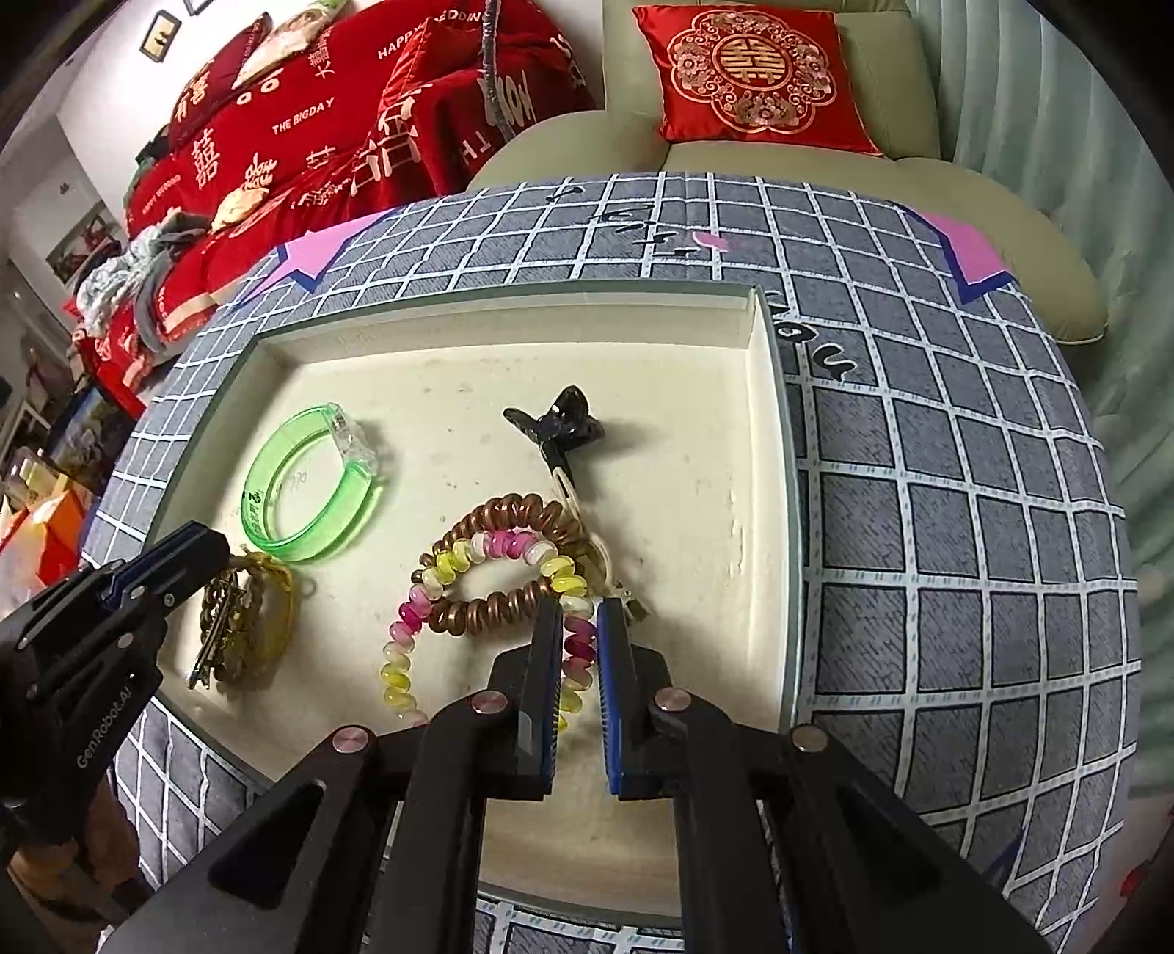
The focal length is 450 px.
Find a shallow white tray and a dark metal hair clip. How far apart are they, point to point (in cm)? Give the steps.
Shallow white tray: pixel (687, 485), depth ~ 15.6 cm
Dark metal hair clip: pixel (569, 425), depth ~ 15.4 cm
Offset across the image ~ 4.6 cm
Depth offset = 15.6 - 15.4 = 0.2 cm
Total distance = sqrt(offset across the image**2 + depth offset**2) = sqrt(4.6**2 + 0.2**2) = 4.6 cm
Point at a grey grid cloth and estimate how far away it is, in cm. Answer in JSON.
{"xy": [960, 581], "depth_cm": 12.0}
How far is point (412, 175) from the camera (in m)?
0.62
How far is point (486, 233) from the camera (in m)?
0.27
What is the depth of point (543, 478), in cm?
16.6
